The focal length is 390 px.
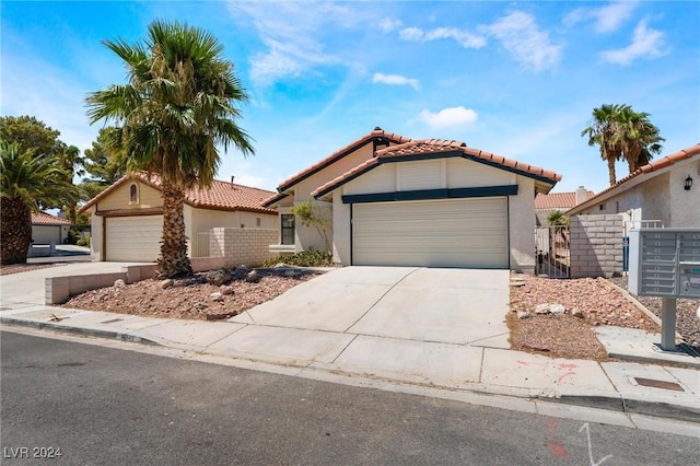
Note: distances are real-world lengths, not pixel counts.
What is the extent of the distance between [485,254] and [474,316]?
5.44m

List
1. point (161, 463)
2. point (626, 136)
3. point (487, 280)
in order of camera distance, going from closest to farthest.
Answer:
point (161, 463)
point (487, 280)
point (626, 136)

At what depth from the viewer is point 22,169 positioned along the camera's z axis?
20.5 m

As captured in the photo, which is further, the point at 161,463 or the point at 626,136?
the point at 626,136

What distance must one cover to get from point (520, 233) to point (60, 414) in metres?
11.7

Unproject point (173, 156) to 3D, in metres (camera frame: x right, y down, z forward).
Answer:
(-5.36, -2.31, 11.88)

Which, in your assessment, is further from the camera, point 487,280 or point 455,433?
point 487,280

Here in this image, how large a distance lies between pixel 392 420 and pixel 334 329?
3535mm

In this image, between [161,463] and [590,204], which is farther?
[590,204]

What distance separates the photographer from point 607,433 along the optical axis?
3863mm

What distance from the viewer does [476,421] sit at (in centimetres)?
410

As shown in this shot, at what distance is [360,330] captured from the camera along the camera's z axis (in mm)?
7457

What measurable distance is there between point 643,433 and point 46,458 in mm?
5587

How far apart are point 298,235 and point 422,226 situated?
19.7 ft

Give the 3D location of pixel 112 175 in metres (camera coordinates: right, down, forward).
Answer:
(-25.97, -6.27, 42.75)

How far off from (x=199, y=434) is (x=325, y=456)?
130 centimetres

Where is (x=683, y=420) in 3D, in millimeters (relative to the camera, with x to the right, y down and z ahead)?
(3532, 1989, 4152)

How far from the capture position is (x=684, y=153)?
10.4 meters

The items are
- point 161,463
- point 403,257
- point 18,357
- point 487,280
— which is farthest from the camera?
point 403,257

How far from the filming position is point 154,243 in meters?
21.3

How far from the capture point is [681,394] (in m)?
4.46

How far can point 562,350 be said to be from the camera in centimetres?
598

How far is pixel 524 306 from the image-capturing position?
8133 millimetres
